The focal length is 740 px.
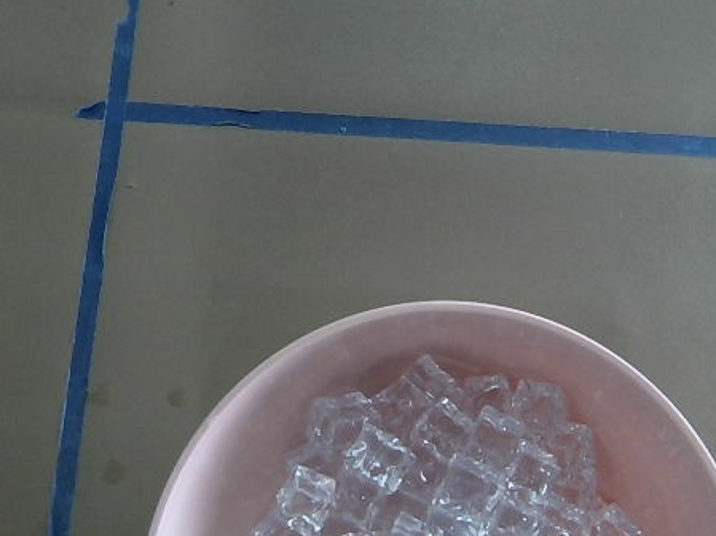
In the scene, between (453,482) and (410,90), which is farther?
(410,90)

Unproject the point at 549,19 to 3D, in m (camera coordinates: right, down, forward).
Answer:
(0.096, -0.124, 0.367)

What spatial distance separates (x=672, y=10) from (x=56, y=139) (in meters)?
0.314

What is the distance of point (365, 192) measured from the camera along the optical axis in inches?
14.25

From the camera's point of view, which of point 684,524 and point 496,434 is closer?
point 684,524

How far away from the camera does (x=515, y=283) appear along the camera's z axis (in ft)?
1.148

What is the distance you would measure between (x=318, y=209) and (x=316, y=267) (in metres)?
0.028

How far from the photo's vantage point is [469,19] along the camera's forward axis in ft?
1.214

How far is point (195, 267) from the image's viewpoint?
1.191ft

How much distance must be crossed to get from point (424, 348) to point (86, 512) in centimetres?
18.3

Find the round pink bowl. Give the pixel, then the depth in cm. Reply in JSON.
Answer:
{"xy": [184, 524], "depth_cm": 26.4}

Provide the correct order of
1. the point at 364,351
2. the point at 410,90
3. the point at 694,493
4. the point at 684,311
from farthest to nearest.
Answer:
the point at 410,90 > the point at 684,311 > the point at 364,351 > the point at 694,493

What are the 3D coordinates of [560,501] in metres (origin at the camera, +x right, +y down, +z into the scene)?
(0.083, 0.095, 0.295)

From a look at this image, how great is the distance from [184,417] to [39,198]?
13.0cm

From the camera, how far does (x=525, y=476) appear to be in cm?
29.3

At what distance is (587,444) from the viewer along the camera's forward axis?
299 millimetres

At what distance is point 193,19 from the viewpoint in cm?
38.1

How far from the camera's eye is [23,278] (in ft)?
1.211
